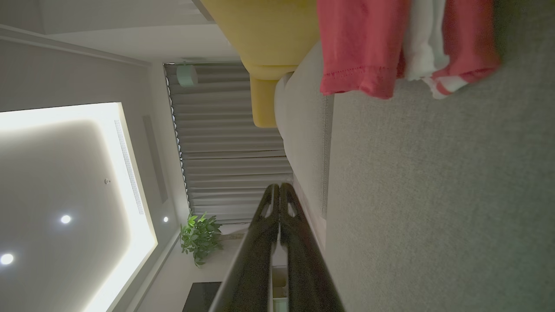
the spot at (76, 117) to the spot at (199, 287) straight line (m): 2.52
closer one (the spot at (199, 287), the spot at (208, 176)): spot at (199, 287)
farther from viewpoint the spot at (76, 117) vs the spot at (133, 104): spot at (133, 104)
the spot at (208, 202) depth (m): 4.20
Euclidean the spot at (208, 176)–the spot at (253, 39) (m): 3.50
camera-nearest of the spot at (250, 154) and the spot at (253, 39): spot at (253, 39)
